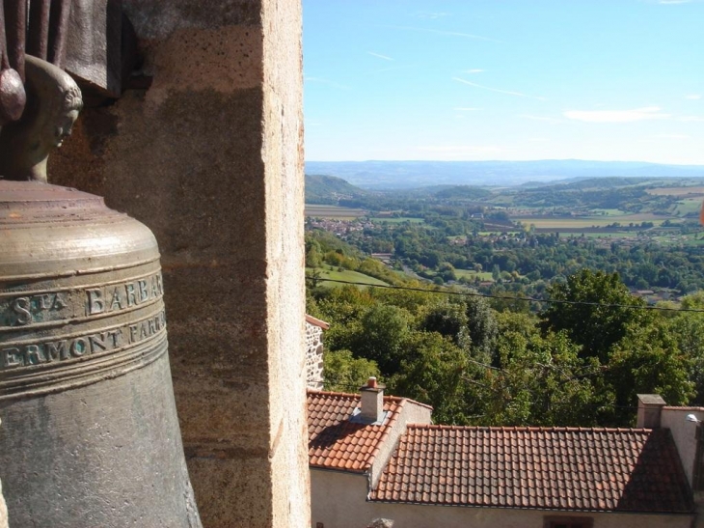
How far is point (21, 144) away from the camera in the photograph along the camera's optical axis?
1.31 m

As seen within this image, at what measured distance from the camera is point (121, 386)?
134 centimetres

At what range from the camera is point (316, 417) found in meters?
10.9

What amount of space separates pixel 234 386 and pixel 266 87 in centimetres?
88

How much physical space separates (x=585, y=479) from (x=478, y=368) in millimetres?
11311

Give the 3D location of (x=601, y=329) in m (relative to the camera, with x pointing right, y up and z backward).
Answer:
(8.96, -2.36, -24.45)

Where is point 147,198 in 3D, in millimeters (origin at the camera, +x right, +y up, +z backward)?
(-594, 190, -1975)

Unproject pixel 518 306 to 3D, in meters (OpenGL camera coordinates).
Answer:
(9.55, -2.44, -39.09)

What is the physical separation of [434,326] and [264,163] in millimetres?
27503

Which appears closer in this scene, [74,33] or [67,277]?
[67,277]

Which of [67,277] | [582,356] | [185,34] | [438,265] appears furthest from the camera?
[438,265]

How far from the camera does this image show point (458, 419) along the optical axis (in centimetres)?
1752

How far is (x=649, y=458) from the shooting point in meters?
10.3

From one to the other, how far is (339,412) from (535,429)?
3171mm

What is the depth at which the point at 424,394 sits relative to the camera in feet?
59.6

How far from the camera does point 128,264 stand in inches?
53.1

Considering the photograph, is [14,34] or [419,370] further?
[419,370]

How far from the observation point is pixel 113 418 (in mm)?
1324

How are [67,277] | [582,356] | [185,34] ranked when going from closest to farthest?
[67,277] → [185,34] → [582,356]

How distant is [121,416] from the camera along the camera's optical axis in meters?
1.35

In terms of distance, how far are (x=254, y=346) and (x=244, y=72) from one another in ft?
2.56

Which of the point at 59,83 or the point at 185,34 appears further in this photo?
the point at 185,34

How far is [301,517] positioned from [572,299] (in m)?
25.2
